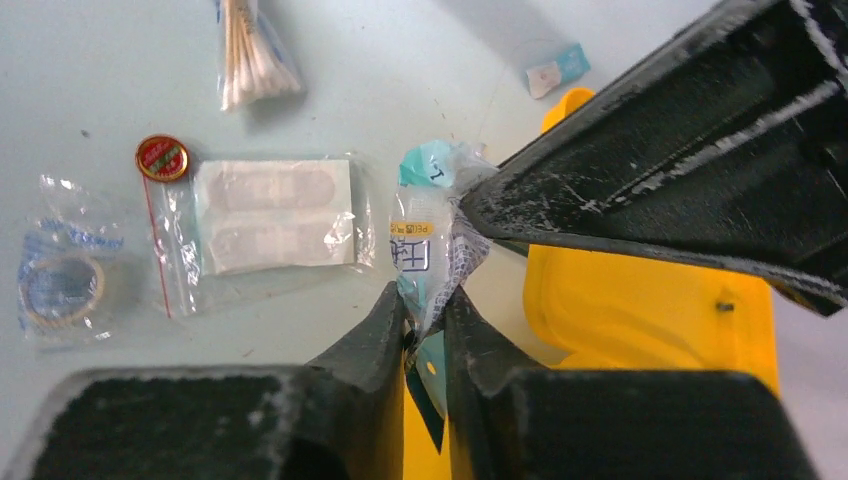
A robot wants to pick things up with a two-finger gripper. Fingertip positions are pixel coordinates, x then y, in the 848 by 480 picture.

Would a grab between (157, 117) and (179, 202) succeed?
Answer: Yes

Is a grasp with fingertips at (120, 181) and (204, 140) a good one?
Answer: Yes

